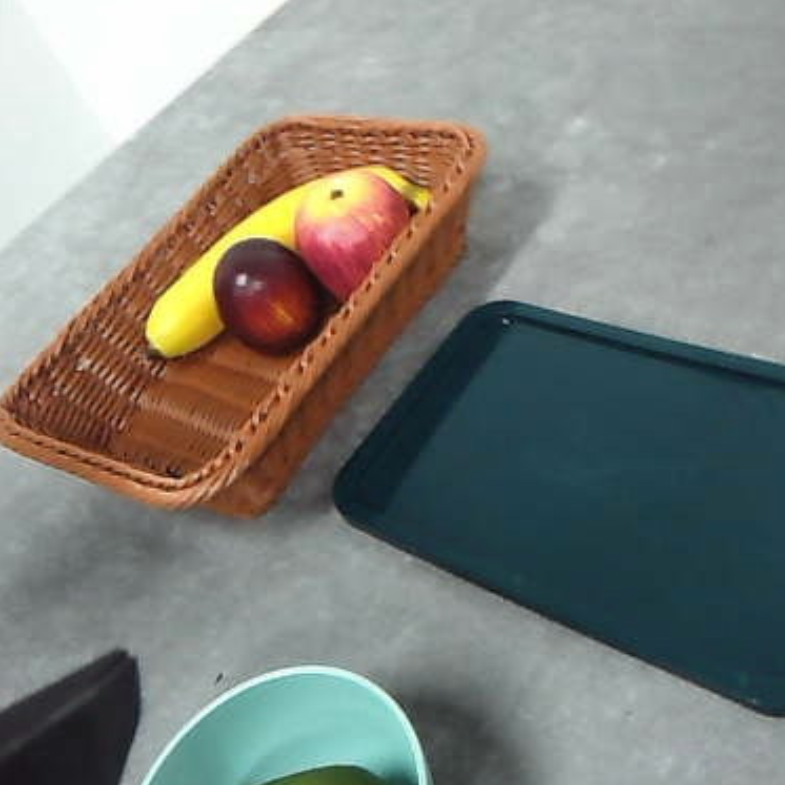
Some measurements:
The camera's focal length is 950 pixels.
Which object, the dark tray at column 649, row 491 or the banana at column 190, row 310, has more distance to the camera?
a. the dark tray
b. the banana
b
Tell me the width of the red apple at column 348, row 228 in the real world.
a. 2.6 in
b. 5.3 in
a
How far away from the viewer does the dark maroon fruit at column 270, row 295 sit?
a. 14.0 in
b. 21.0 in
b
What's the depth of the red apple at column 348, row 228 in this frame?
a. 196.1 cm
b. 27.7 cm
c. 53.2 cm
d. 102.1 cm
c
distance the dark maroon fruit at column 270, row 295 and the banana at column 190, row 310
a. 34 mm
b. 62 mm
b
